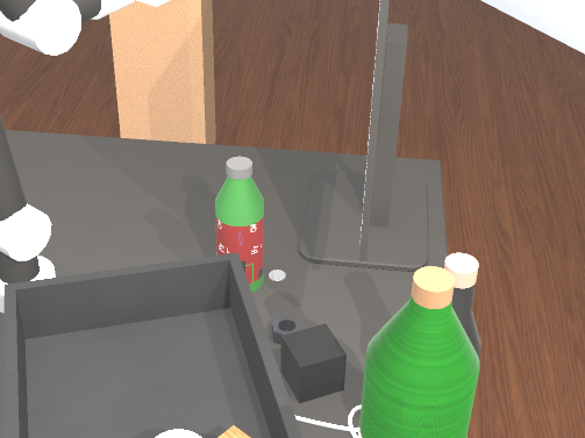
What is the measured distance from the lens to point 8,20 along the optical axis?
932 millimetres

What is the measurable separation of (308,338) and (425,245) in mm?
283

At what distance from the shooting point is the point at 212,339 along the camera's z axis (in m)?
1.052

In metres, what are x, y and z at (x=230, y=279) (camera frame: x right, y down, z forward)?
(-0.071, 0.070, 1.066)

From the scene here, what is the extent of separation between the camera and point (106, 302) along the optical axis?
3.433 feet

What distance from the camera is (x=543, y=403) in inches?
89.45

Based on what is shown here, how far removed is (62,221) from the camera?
1.242m

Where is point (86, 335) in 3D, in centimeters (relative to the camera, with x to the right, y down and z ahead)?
(-23.5, 13.3, 105.4)

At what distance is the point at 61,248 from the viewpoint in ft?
3.915

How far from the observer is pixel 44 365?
101.3 cm

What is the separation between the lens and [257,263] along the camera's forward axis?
1.109 m

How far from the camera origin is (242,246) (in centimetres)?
108.3

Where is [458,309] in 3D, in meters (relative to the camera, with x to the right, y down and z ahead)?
(0.150, 0.082, 0.816)

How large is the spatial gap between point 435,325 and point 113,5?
0.552 meters
